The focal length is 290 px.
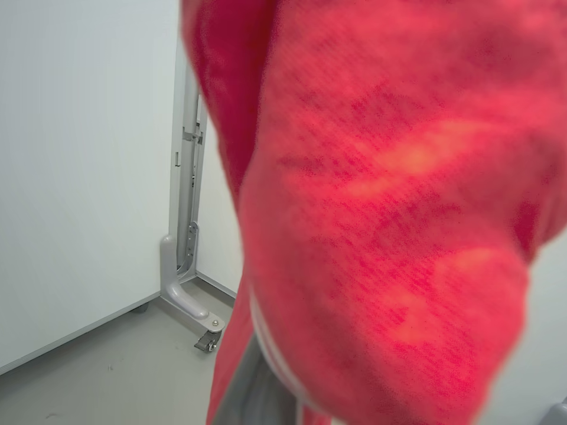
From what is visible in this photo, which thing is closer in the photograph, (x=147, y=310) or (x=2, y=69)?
(x=2, y=69)

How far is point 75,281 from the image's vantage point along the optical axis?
635 mm

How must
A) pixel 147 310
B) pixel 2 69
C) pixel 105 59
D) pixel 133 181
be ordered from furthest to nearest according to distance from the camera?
1. pixel 147 310
2. pixel 133 181
3. pixel 105 59
4. pixel 2 69

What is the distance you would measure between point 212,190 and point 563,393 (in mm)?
926

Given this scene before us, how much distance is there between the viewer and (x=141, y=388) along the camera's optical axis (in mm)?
649

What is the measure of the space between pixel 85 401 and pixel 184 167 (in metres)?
0.580

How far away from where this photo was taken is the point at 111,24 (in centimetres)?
54.4

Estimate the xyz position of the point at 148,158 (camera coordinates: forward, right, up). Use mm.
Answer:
(681, -297, 119)

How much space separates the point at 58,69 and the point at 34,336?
51.0 centimetres

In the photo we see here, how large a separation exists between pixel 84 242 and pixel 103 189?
0.118 m

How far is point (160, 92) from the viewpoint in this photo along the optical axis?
0.660 m

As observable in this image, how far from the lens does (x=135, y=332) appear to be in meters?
0.797

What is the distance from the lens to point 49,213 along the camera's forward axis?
557mm

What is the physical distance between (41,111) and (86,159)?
0.101 meters

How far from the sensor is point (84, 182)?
0.589m

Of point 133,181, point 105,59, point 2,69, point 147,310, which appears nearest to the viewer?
point 2,69

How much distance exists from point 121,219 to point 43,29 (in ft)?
1.173

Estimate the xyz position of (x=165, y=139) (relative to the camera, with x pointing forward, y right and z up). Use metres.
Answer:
(0.700, -0.267, 0.166)

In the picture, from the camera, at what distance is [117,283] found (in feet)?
2.353

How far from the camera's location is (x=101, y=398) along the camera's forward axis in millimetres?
615

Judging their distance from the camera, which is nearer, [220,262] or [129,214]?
[129,214]

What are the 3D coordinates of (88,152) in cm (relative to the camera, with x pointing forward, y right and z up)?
(57.9, -36.2, 11.1)
